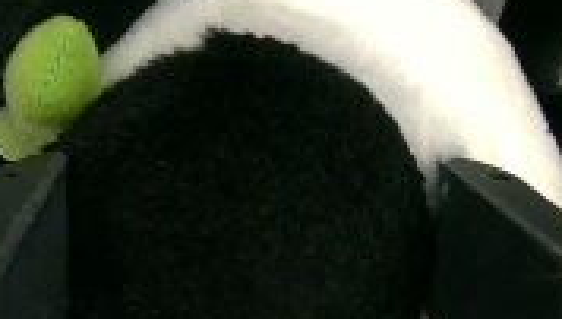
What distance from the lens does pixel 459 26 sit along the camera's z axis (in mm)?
123

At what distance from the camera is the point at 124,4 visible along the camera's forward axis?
135mm

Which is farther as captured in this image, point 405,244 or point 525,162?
point 525,162

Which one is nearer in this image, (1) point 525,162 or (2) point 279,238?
(2) point 279,238

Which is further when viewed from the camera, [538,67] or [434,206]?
[538,67]

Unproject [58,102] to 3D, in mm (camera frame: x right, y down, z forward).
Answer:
(-42, -11, 125)

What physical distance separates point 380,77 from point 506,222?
0.03 meters

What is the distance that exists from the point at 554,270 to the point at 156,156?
0.178 ft

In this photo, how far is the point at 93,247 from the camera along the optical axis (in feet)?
0.31

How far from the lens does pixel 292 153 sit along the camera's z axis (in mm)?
100

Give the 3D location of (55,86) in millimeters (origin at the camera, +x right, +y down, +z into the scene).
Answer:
(-42, -14, 124)

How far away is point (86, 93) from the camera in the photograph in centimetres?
13.0

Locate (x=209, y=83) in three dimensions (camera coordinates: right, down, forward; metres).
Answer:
(-0.012, -0.013, 0.117)

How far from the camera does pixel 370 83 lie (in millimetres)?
108

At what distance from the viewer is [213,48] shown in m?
0.13

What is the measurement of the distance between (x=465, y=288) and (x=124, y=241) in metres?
0.05

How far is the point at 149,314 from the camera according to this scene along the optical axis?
92 millimetres

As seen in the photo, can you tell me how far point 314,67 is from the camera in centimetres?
10.8

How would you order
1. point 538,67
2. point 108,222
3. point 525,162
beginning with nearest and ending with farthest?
point 108,222 < point 525,162 < point 538,67

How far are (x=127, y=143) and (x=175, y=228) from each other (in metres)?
0.02

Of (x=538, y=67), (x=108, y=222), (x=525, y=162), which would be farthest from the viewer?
(x=538, y=67)
